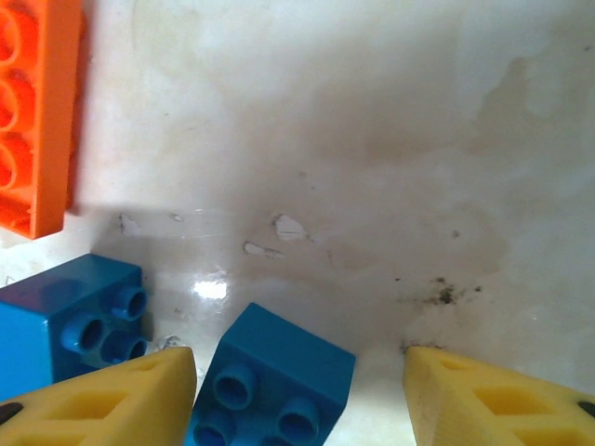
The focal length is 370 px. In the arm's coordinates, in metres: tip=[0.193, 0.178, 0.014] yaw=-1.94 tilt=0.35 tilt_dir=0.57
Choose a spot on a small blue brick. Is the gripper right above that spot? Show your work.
Small blue brick: at (274, 381)
Going straight down, the gripper lands at: (300, 365)
Error right in the picture: about -0.004 m
Error up in the picture: about 0.002 m
Picture right, in the arm's axes = (cos(yaw), sin(yaw)) = (cos(-1.94), sin(-1.94)) = (-0.361, -0.933)
Picture up, in the arm's axes = (-sin(yaw), cos(yaw)) = (0.933, -0.361)
Move = error right * picture right + error up * picture up = -0.004 * (-0.361, -0.933) + 0.002 * (0.933, -0.361) = (0.003, 0.003) m
Target = tip + move = (0.193, 0.178) + (0.003, 0.003) = (0.196, 0.181) m
Length of the move = sqrt(0.003^2 + 0.003^2) = 0.004 m
Lined up (within 0.02 m)? 0.004 < 0.02, so yes
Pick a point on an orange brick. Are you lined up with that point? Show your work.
Orange brick: at (33, 111)
Going straight down, the gripper lands at: (300, 365)
Error right in the picture: about -0.071 m
Error up in the picture: about 0.064 m
Picture right, in the arm's axes = (cos(yaw), sin(yaw)) = (cos(-1.94), sin(-1.94)) = (-0.361, -0.933)
Picture up, in the arm's axes = (-sin(yaw), cos(yaw)) = (0.933, -0.361)
Move = error right * picture right + error up * picture up = -0.071 * (-0.361, -0.933) + 0.064 * (0.933, -0.361) = (0.085, 0.043) m
Target = tip + move = (0.193, 0.178) + (0.085, 0.043) = (0.278, 0.221) m
Length of the move = sqrt(0.085^2 + 0.043^2) = 0.095 m
Lined up (within 0.02 m)? 0.095 >= 0.02, so no
